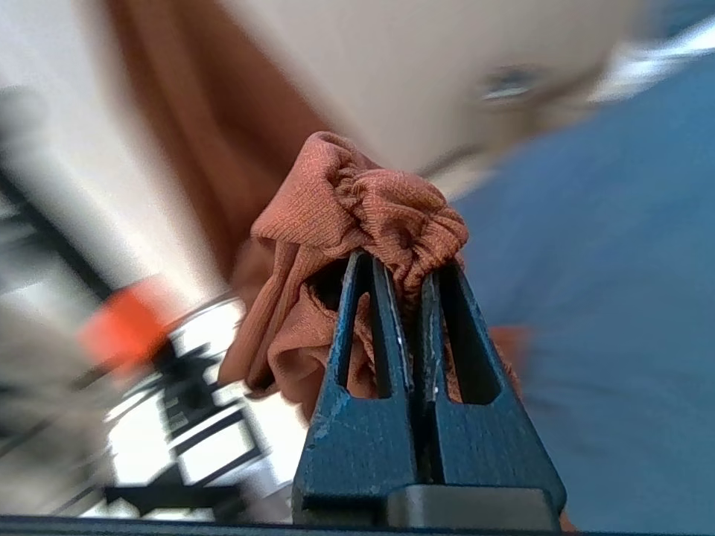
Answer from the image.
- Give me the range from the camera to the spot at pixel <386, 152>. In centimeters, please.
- 149.2 cm.
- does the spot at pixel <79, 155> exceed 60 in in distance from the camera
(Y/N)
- N.
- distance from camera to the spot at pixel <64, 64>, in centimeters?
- 111.0 cm.
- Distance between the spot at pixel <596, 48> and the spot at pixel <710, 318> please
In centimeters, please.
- 129.5 cm.
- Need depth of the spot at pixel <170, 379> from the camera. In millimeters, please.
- 674 mm.
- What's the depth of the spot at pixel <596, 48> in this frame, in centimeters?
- 150.6 cm.
